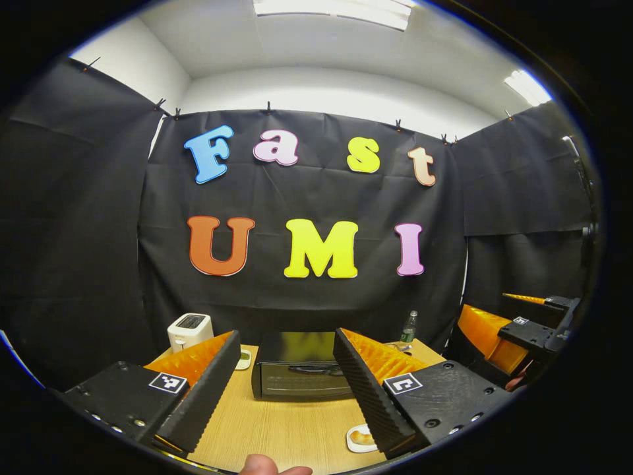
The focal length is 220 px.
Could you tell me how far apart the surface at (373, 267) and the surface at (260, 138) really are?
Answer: 0.947 meters
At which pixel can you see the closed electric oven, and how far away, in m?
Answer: (302, 365), 0.420 meters
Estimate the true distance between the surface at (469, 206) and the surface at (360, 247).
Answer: 0.763 meters
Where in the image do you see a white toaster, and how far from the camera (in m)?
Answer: (190, 330), 0.556 meters
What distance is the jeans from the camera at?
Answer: not in this picture
